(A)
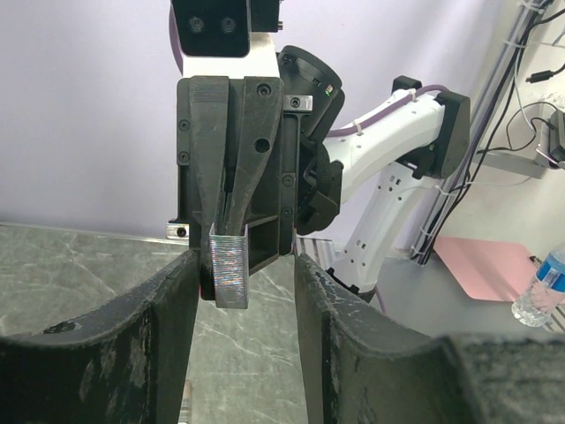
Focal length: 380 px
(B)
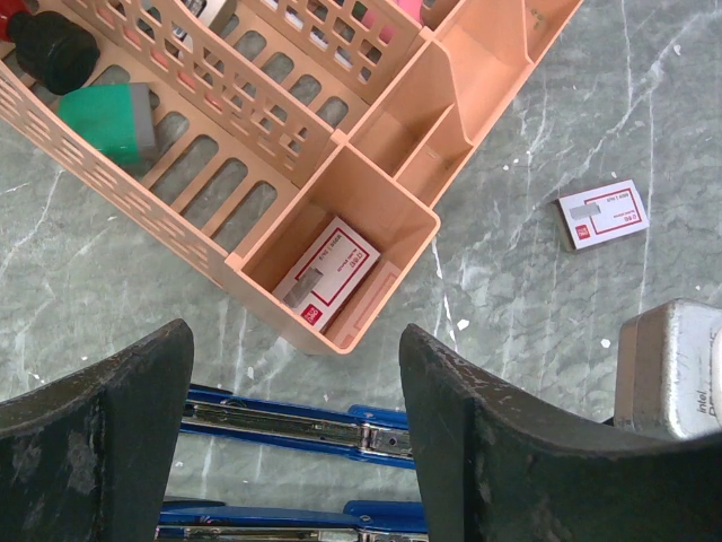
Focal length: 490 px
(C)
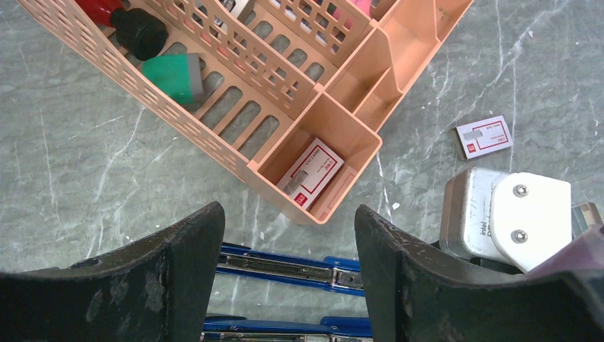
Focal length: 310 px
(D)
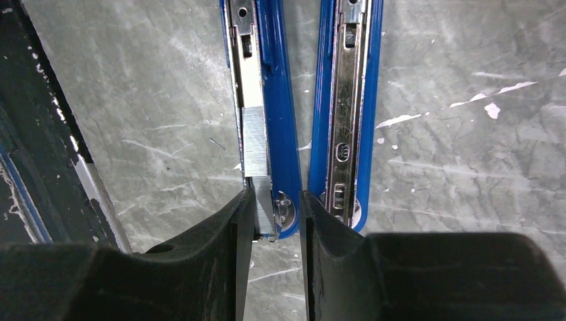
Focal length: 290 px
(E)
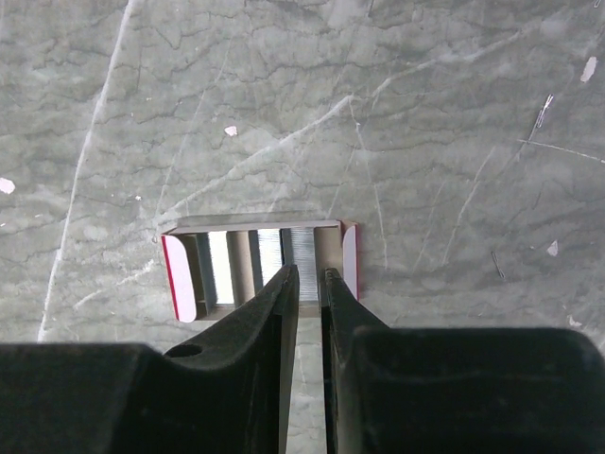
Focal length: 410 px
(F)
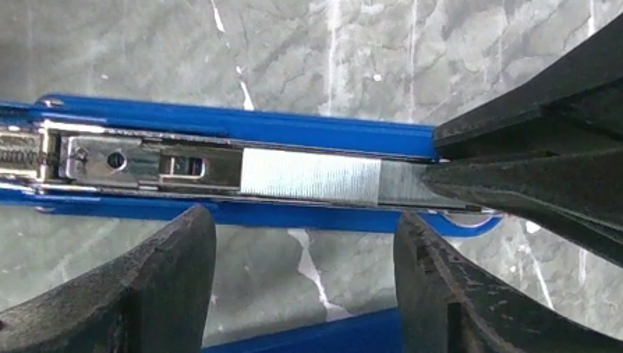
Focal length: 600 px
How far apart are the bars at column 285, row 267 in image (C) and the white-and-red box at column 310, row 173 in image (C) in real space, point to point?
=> 9.1 centimetres
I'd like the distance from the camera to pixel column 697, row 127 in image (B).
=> 42.9 centimetres
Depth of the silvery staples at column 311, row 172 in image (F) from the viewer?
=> 16.0 centimetres
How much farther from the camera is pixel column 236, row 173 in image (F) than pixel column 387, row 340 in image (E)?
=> 12.3 centimetres
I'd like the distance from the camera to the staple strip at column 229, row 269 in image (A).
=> 14.7 centimetres
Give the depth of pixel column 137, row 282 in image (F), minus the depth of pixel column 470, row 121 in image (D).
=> -6.2 centimetres
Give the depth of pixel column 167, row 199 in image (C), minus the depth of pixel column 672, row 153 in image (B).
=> -13.1 centimetres
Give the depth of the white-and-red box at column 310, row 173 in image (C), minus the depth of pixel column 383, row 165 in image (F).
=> 13.6 centimetres
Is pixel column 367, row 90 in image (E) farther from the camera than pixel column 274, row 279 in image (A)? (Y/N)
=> N
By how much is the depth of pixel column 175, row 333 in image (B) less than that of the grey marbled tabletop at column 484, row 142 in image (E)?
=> 2.1 centimetres
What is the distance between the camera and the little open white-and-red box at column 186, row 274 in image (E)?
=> 16.5 centimetres
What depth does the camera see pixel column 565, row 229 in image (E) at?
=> 15.4 centimetres
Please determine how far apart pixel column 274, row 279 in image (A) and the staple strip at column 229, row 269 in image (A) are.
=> 65.0 centimetres
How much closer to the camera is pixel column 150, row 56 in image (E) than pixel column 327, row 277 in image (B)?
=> 14.7 centimetres
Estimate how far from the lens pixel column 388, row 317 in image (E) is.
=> 17.4 centimetres
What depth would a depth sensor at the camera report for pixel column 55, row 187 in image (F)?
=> 14.2 centimetres
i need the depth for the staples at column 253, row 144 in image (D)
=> 14.8 centimetres
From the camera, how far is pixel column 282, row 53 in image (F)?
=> 18.5 centimetres
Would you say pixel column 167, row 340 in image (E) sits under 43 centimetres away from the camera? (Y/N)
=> Y
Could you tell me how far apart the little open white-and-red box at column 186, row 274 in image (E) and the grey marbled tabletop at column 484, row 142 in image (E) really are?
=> 12.5 centimetres
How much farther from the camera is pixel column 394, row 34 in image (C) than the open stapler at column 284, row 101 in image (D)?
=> 17.2 centimetres
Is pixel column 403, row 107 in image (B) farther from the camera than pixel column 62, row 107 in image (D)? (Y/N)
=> Y
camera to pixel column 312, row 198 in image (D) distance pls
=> 12.5 centimetres
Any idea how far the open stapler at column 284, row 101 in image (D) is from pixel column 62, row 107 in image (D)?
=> 15.9 centimetres
